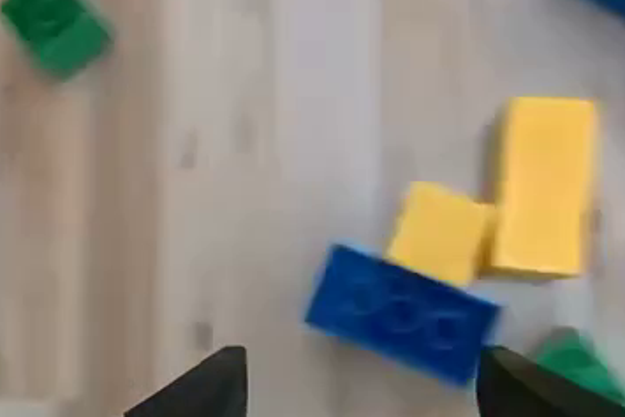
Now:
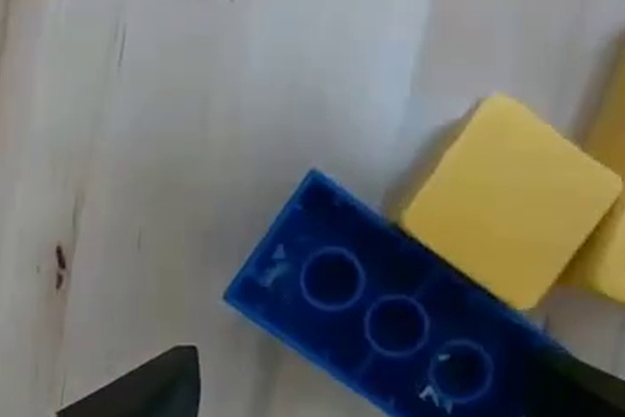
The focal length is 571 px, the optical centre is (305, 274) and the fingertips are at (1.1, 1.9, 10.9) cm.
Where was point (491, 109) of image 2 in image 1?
[417, 191]
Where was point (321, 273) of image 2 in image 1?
[354, 295]
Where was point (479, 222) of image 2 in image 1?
[426, 247]
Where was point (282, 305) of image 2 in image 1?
[336, 317]
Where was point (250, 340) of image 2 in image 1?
[322, 348]
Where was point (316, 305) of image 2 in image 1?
[355, 313]
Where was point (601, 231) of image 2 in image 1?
[494, 236]
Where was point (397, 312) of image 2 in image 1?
[400, 306]
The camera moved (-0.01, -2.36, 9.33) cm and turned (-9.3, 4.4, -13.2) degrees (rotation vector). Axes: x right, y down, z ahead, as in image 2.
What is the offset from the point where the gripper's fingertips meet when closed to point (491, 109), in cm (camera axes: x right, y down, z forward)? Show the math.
Same point in image 1: (417, 191)
Lens distortion: small
With the camera's turn undone = (417, 191) rotated by (9.3, -4.4, 13.2) degrees = (402, 120)
Parallax in x = 402 - 491 = -89 px
Pixels from centre = 402 - 305 = 97 px
Depth = (focal length * move right - pixels from centre * move ahead) / parallax = (571 * (-0.01) - 97 * 9.33) / (-89) = (-5.71 - 905.01) / (-89) = -910.72 / (-89) = 10.2 cm
Right of the camera = (x - centre x) * depth / focal length = (491 - 305) * 10.2 / 571 = 3.3 cm
Down from the camera = (y - centre y) * depth / focal length = (109 - 274) * 10.2 / 571 = -2.9 cm
From the fingertips = (right, down, depth) - fingertips = (3.3, -2.9, 10.2) - (1.1, 1.9, 10.9) = (2.2, -4.8, -0.7) cm
If I closed now, would that point be between the fingertips? no
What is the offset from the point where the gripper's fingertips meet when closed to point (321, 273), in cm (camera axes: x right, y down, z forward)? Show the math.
Same point in image 1: (354, 295)
Lens distortion: small
With the camera's turn undone = (354, 295) rotated by (9.3, -4.4, 13.2) degrees = (315, 208)
Parallax in y = 208 - 273 = -65 px
Pixels from centre = 208 - 274 = -66 px
Depth = (focal length * move down - pixels from centre * move ahead) / parallax = (571 * (-2.36) - (-66) * 9.33) / (-65) = (-1347.56 - (-615.78)) / (-65) = -731.78 / (-65) = 11.3 cm
Right of the camera = (x - centre x) * depth / focal length = (321 - 305) * 11.3 / 571 = 0.3 cm
Down from the camera = (y - centre y) * depth / focal length = (273 - 274) * 11.3 / 571 = 0.0 cm
From the fingertips = (right, down, depth) - fingertips = (0.3, 0.0, 11.3) - (1.1, 1.9, 10.9) = (-0.8, -1.9, 0.4) cm
If I closed now, would that point be between the fingertips? maybe
